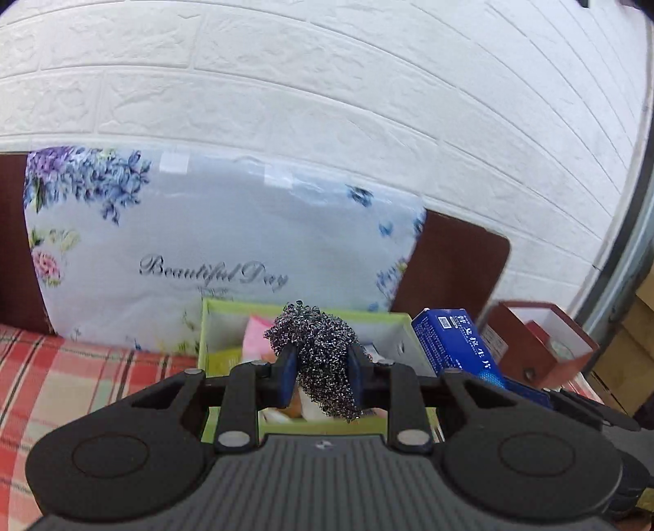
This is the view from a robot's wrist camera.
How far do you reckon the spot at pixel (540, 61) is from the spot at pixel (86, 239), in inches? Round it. 26 inches or so.
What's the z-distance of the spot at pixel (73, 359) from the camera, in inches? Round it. 11 inches from the camera.
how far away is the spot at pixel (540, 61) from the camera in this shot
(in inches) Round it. Roughly 11 inches.
